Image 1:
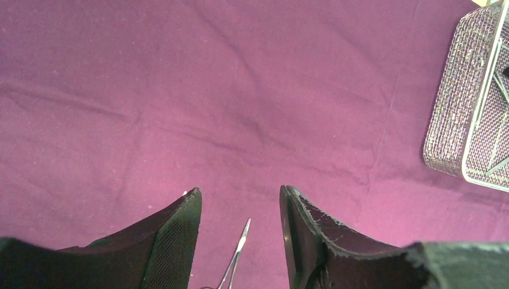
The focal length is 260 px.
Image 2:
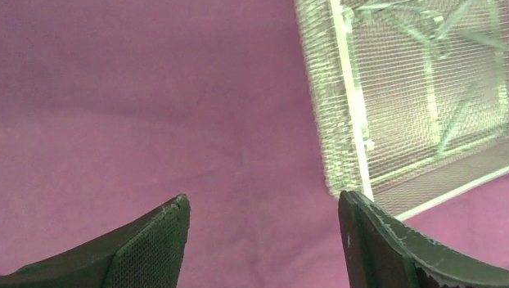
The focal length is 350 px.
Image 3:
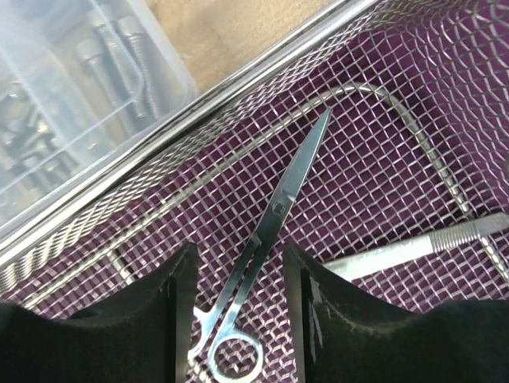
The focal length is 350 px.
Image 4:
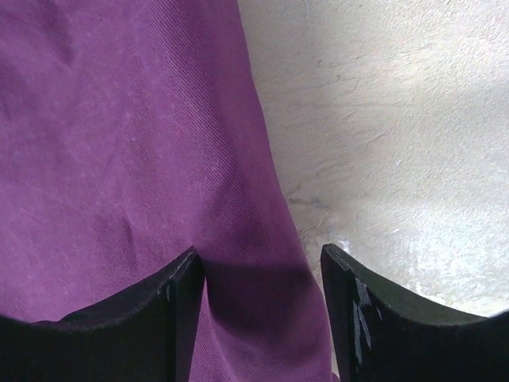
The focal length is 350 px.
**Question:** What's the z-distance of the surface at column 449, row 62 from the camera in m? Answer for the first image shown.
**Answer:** 0.375

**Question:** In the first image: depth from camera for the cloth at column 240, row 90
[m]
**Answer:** 0.296

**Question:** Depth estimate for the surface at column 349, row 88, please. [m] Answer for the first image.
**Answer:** 0.340

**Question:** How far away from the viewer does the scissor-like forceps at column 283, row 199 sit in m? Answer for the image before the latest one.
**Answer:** 0.154

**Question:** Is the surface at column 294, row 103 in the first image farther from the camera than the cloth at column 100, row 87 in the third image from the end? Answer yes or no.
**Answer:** yes

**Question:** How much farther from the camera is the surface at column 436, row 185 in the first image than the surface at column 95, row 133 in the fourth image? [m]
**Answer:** 0.222

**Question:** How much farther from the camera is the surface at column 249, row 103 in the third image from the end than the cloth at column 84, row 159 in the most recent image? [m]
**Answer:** 0.118

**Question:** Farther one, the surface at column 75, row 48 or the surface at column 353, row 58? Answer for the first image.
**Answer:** surface at column 353, row 58

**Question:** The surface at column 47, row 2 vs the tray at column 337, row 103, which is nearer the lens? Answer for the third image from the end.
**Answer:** surface at column 47, row 2

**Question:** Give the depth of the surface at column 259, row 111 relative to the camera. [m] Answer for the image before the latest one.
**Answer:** 0.152

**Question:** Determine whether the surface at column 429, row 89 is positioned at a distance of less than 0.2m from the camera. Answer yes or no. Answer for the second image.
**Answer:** no

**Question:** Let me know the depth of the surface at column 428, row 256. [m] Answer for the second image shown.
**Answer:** 0.077

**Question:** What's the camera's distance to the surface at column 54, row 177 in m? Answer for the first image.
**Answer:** 0.250

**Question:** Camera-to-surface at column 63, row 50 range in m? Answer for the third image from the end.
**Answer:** 0.260

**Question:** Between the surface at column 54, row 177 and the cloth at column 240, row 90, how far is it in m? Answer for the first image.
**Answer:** 0.208

